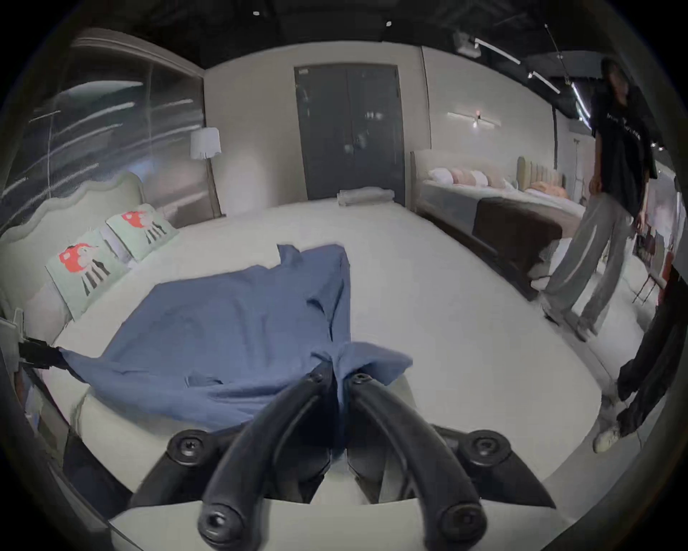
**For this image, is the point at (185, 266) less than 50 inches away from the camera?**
Yes.

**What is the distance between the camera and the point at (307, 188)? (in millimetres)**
Approximately 2676 millimetres.

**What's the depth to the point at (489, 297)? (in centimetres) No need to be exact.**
33 centimetres or so.

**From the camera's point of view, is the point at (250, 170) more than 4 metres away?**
No.

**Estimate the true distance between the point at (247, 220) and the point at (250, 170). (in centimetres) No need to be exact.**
About 198 centimetres apart.

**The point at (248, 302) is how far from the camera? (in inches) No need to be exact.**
Roughly 14 inches from the viewpoint.

